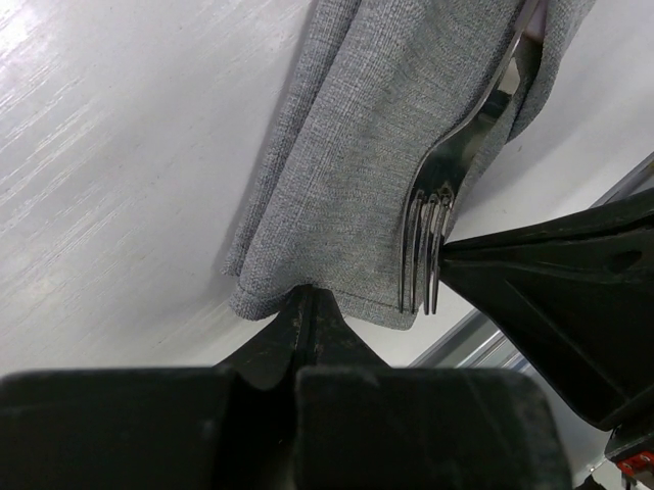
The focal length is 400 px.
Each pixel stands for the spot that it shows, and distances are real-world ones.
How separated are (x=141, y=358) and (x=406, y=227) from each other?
109 millimetres

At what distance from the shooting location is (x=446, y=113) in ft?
0.447

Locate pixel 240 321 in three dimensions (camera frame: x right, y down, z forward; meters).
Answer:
(-0.035, 0.028, 0.157)

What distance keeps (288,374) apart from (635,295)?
0.099 metres

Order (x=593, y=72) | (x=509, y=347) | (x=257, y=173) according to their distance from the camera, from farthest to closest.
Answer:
(x=509, y=347)
(x=593, y=72)
(x=257, y=173)

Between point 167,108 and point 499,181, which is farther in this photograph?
point 499,181

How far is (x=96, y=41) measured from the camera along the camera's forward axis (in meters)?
0.093

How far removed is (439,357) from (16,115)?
227mm

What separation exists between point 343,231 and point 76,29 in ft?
0.296

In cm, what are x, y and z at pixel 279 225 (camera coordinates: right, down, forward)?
(-1.5, -0.8, 12.2)

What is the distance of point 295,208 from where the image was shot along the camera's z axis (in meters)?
0.120

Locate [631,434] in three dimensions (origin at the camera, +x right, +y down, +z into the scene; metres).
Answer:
(0.092, 0.056, 0.121)

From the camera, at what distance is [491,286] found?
14.9 cm

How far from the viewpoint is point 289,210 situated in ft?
0.393

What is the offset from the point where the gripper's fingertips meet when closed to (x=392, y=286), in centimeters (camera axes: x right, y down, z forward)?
(3.1, -0.2, 1.1)

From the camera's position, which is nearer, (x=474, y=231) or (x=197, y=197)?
(x=197, y=197)

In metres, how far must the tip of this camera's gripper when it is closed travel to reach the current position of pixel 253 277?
0.030

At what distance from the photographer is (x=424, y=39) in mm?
115

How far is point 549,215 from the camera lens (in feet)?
0.716

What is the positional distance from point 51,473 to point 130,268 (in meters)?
0.107

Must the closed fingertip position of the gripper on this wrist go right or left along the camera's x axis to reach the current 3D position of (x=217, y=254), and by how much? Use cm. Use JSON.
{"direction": "left", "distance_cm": 3.3}

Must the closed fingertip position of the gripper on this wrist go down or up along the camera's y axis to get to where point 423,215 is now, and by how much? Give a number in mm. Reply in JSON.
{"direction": "up", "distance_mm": 29}

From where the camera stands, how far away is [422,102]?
0.423ft

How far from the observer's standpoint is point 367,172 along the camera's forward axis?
5.16 inches

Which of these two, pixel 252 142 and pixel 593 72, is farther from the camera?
pixel 593 72

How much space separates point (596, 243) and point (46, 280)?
15.9 centimetres

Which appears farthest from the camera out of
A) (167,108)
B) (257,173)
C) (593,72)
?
(593,72)
